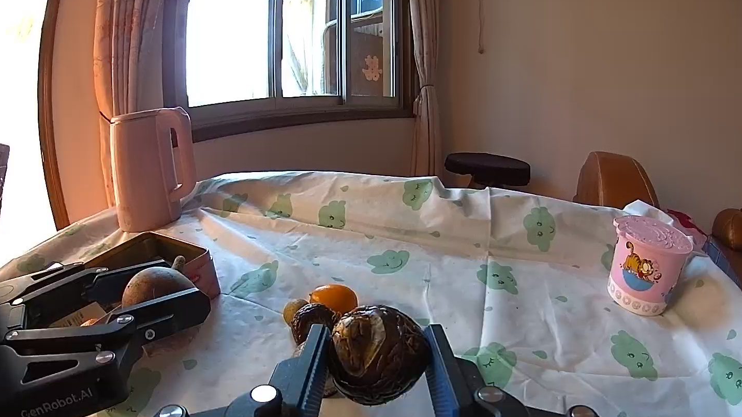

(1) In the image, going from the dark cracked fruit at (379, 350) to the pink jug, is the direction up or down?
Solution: up
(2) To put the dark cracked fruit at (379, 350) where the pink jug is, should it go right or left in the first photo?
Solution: left
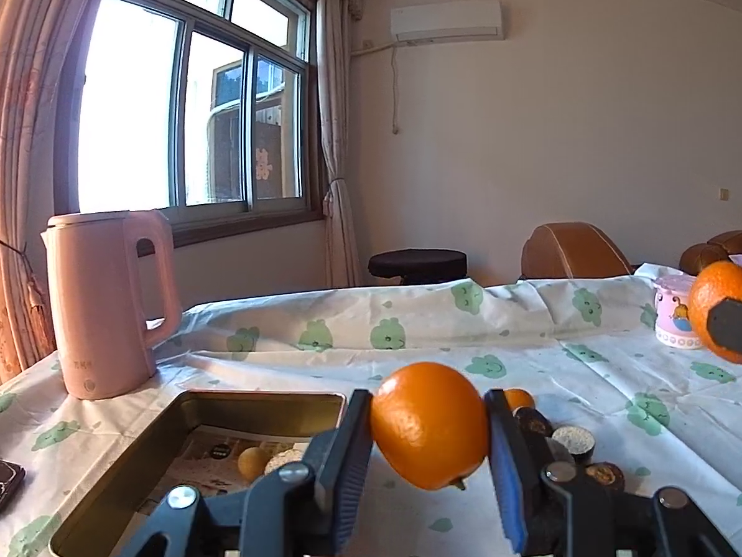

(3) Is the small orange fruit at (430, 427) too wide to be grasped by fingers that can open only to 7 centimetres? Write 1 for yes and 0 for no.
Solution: 0
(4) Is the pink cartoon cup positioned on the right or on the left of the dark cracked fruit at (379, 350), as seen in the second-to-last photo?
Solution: right
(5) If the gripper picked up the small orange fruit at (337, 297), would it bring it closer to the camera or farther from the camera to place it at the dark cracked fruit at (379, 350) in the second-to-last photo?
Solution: closer
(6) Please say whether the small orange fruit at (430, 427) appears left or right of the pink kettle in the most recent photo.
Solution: right
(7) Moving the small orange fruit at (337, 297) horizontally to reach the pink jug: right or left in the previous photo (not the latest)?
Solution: left
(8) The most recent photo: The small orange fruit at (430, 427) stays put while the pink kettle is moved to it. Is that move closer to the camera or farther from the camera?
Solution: closer
